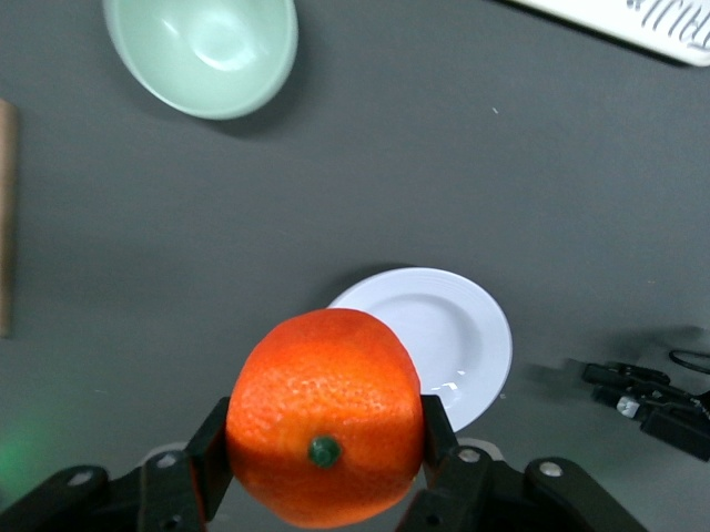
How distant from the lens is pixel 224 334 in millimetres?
469

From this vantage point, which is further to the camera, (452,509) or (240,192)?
(240,192)

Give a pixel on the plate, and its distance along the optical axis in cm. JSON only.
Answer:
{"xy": [455, 331], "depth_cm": 47.6}

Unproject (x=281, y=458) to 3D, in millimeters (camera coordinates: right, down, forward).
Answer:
(-22, 53, 120)

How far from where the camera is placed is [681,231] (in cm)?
46.9

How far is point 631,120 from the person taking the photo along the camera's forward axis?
42.4cm

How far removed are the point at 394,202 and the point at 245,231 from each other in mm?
152

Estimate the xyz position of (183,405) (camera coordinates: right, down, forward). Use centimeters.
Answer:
(-20.2, 15.6, 49.5)

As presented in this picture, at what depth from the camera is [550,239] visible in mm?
461

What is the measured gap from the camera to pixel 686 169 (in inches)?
17.55

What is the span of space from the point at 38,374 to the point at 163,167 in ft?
0.91

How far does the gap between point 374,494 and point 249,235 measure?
34.5cm

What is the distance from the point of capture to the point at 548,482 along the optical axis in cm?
9.9

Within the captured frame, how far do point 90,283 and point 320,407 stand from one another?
0.41 m

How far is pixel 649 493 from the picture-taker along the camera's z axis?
60.3cm

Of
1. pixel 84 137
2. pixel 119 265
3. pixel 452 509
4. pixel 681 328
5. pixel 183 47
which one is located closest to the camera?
pixel 452 509

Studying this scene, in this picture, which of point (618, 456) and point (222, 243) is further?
point (618, 456)

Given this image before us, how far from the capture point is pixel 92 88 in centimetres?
37.7

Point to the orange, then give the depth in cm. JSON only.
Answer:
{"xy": [325, 415], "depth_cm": 11.9}
